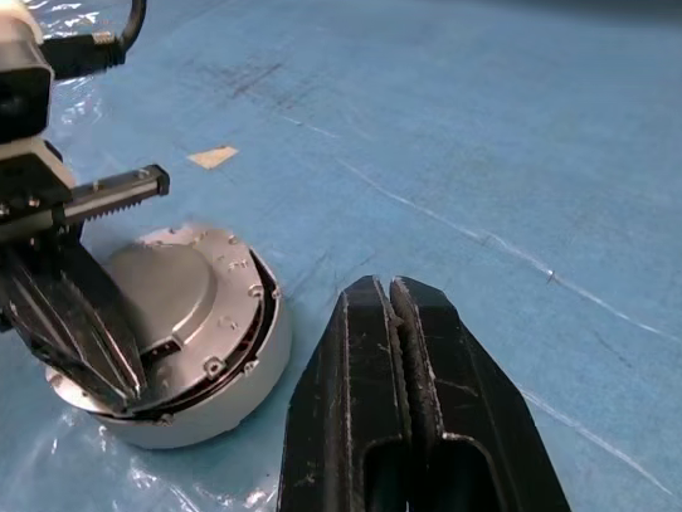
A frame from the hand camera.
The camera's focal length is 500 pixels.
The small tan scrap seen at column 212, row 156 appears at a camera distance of 14 inches.
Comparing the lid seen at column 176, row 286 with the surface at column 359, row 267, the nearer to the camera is the lid seen at column 176, row 286.
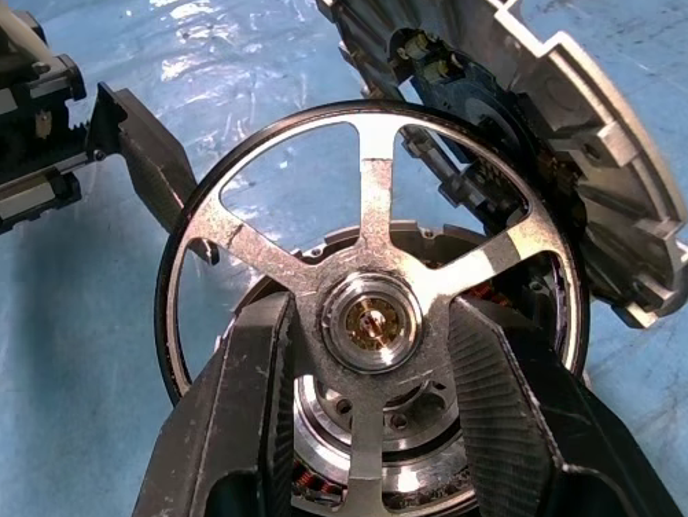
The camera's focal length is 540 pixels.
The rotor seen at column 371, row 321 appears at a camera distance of 4 inches.
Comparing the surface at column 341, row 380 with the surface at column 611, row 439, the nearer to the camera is the surface at column 611, row 439.
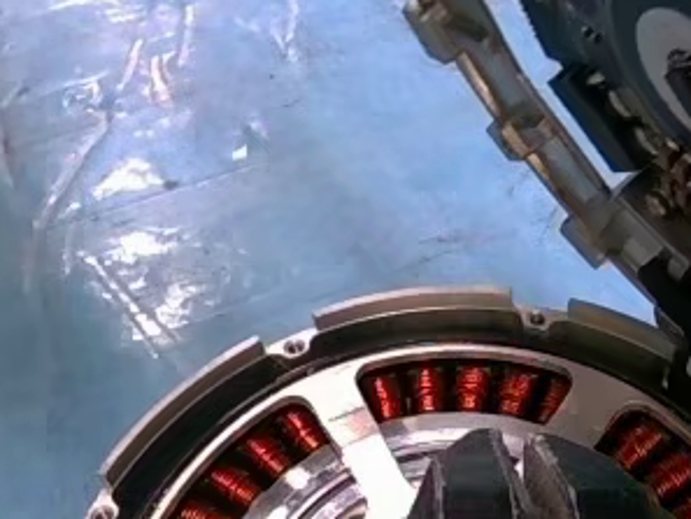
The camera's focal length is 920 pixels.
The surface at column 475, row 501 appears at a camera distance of 3 inches.
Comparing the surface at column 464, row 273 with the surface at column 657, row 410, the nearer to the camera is the surface at column 657, row 410.
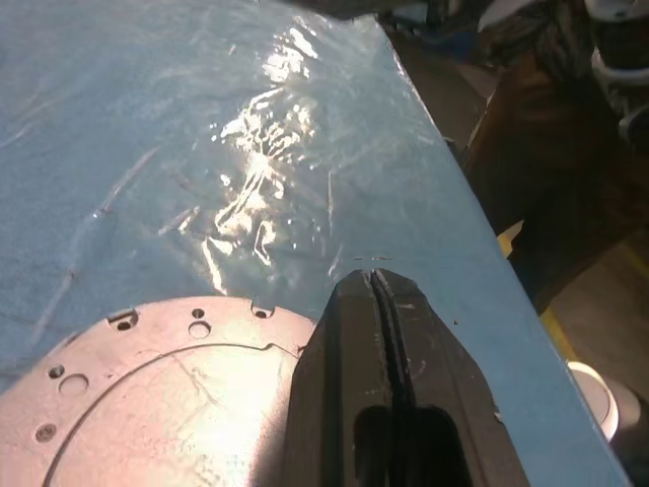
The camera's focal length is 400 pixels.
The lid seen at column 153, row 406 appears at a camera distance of 3 inches.
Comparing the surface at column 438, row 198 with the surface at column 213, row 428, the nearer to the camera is the surface at column 213, row 428.
